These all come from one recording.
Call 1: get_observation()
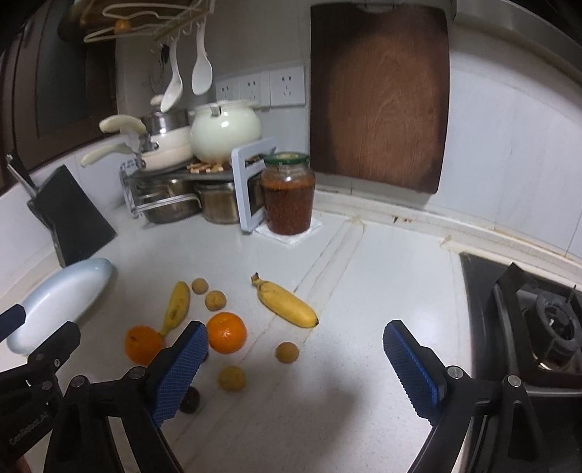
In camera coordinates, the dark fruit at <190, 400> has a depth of 16.9 cm.
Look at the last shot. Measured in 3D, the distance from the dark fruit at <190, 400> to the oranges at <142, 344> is 8.3 cm.
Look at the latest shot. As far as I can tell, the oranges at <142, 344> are 20.1 cm from the camera.
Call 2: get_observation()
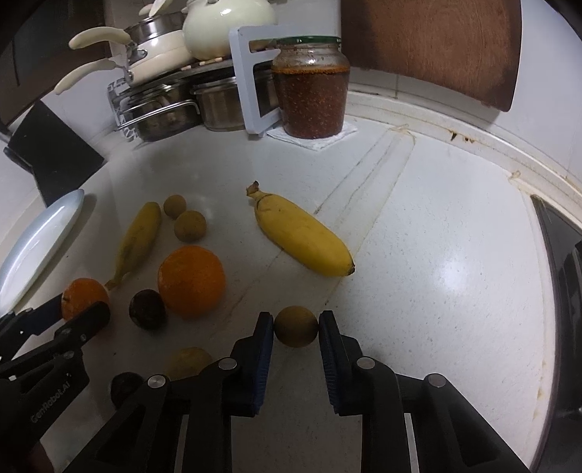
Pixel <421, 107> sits 30.3 cm from the camera.
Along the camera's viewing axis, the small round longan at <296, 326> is 11.4 cm out.
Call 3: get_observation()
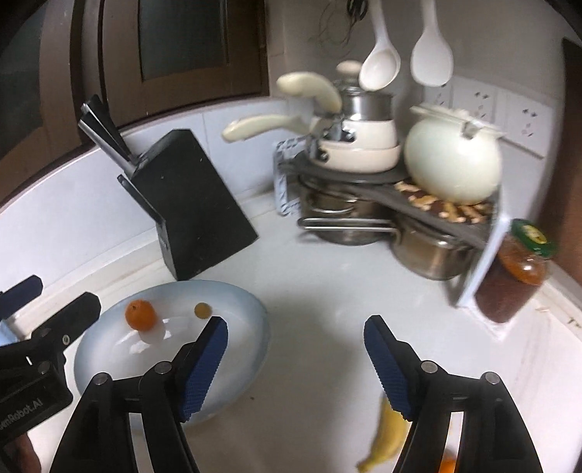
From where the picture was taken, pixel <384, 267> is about 37.6 cm away.
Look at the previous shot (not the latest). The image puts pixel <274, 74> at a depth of 25.5 cm.
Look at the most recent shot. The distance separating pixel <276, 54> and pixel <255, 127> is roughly 29.4 cm.
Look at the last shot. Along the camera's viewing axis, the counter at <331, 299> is 32.9 cm out.
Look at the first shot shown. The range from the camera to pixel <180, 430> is 15.2 cm.
